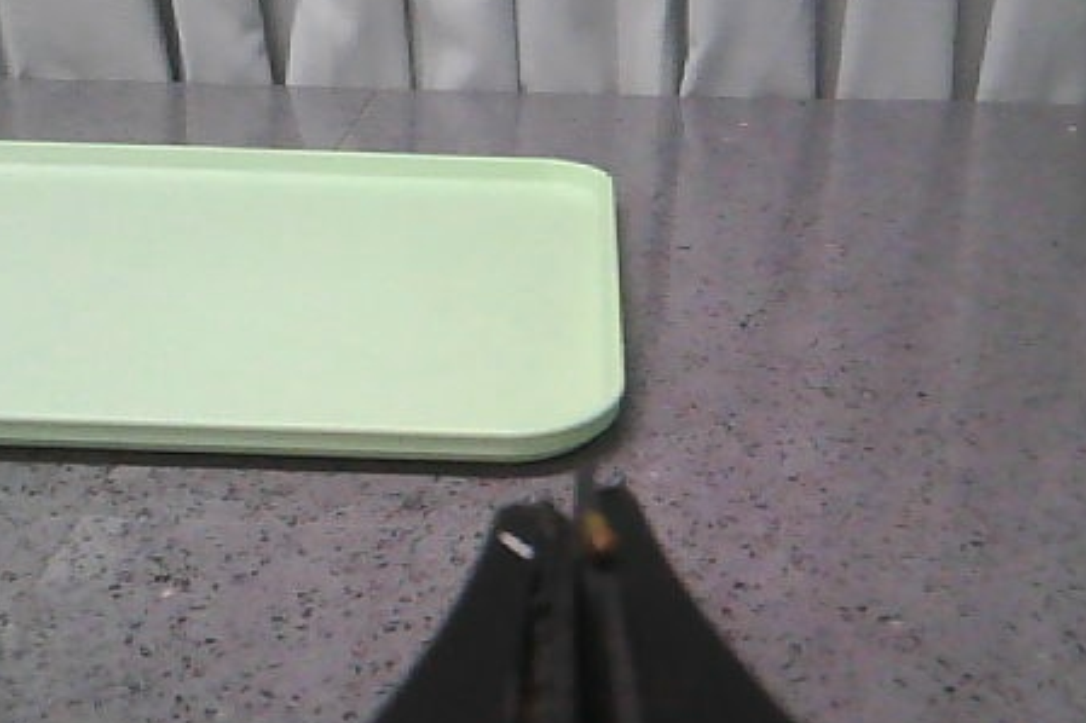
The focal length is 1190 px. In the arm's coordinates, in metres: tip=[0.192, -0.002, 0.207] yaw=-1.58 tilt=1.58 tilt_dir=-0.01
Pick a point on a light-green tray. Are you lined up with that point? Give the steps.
Light-green tray: pixel (192, 293)
Spot straight below the gripper: below the picture
Offset right in the picture ~ -0.135 m
Offset up in the picture ~ 0.300 m
Picture right, in the arm's axes = (cos(yaw), sin(yaw)) = (cos(-1.58), sin(-1.58)) = (-0.009, -1.000)
Picture up, in the arm's axes = (-sin(yaw), cos(yaw)) = (1.000, -0.009)
Move = offset right * picture right + offset up * picture up = -0.135 * (-0.009, -1.000) + 0.300 * (1.000, -0.009) = (0.301, 0.132) m
Goal = tip + move = (0.192, -0.002) + (0.301, 0.132) = (0.493, 0.130) m
Length of the move = sqrt(0.301**2 + 0.132**2) = 0.329 m
Lined up (within 0.02 m)? 0.329 >= 0.02, so no
